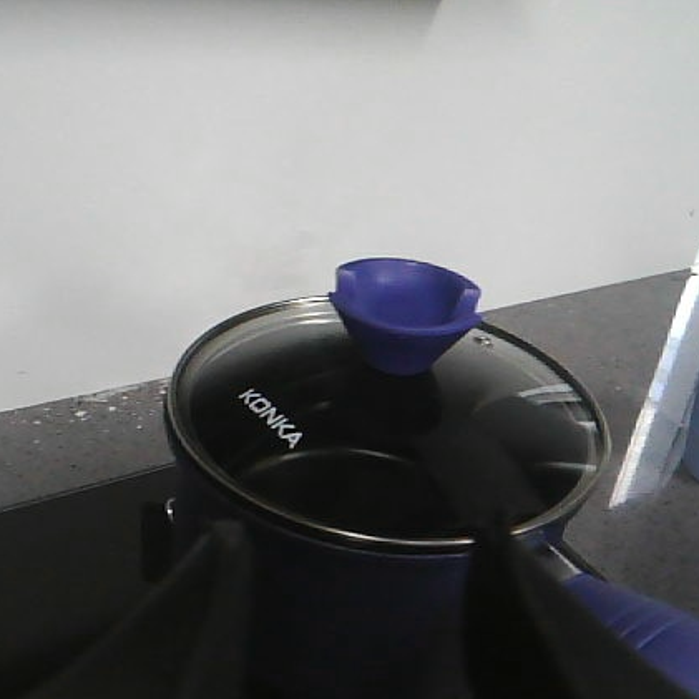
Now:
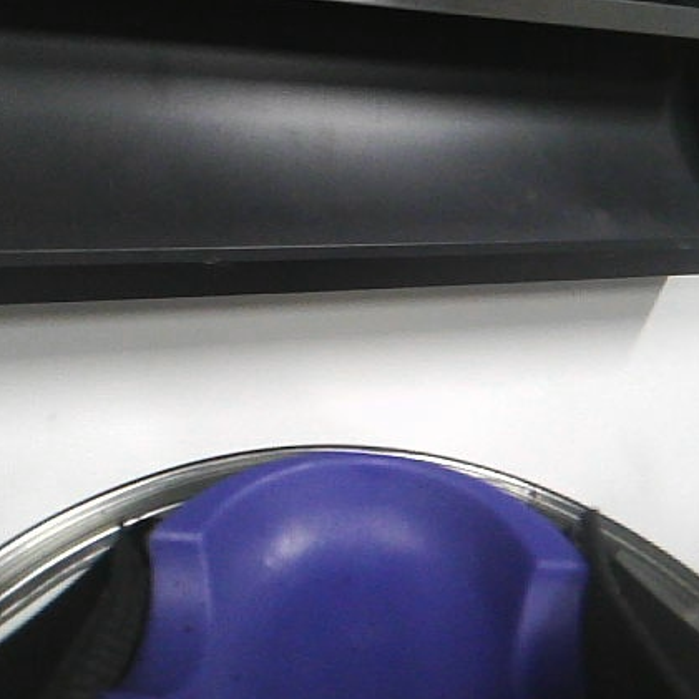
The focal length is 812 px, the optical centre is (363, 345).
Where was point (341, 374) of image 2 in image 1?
[135, 20]
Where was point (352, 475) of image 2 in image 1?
moved
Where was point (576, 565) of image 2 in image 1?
on the gripper
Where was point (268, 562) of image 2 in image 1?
moved
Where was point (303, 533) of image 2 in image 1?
moved
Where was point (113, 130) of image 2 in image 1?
out of view
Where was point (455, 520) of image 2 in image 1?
moved
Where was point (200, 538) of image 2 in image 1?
moved
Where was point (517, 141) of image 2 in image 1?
out of view
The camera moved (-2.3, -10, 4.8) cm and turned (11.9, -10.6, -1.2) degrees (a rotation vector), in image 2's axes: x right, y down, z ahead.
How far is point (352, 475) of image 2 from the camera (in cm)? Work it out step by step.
Same point in image 1: it moved, so can't triangulate
Depth by eye ≈ 10.8 cm
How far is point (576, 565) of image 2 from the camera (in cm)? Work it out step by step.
Same point in image 1: it moves with the camera, so can't triangulate
Depth by eye ≈ 9.5 cm
